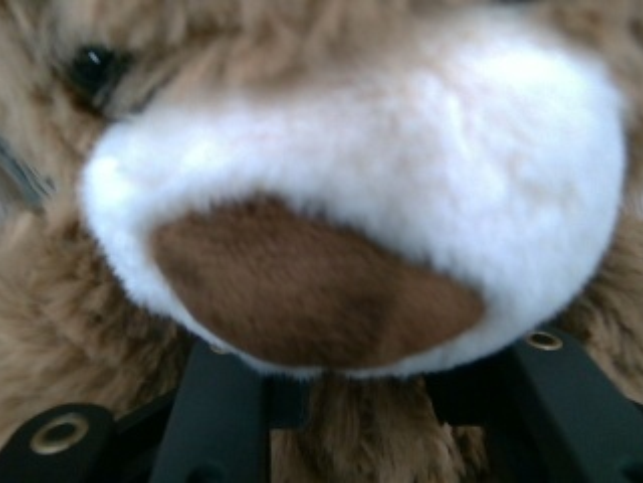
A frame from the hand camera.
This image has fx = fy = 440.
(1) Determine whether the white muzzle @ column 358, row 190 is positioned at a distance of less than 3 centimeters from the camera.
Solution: No
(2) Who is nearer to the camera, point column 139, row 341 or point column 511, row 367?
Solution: Point column 511, row 367
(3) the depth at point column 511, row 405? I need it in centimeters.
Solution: 6.5 centimeters
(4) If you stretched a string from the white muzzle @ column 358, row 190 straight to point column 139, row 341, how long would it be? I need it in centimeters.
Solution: 6.9 centimeters
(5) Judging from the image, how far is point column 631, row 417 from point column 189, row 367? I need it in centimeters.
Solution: 6.1 centimeters
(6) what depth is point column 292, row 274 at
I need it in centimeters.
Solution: 5.2 centimeters
